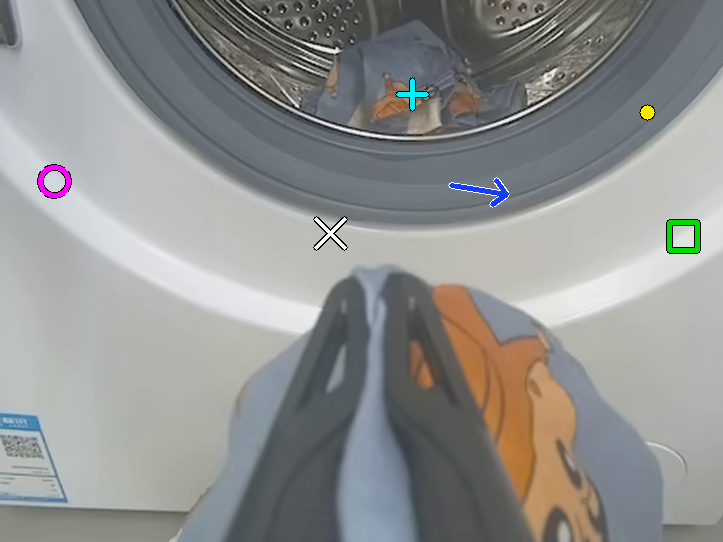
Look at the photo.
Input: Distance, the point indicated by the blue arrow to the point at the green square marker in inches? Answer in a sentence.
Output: The actual distance between the point indicated by the blue arrow and the point at the green square marker is close to 4.0 inches.
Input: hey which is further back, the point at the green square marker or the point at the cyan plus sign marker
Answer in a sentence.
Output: Looking at the point at the green square marker and the point at the cyan plus sign marker, the one further back is the point at the cyan plus sign marker.
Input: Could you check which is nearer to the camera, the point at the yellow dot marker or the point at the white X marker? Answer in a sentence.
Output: Looking at the point at the yellow dot marker and the point at the white X marker, the camera sits closer to the point at the yellow dot marker.
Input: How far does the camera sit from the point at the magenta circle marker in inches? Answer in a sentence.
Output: As far as I can tell, the point at the magenta circle marker is 14.6 inches from the camera.
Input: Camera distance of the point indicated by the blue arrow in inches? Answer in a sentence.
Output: The distance between the lens and the point indicated by the blue arrow is 15.0 inches.
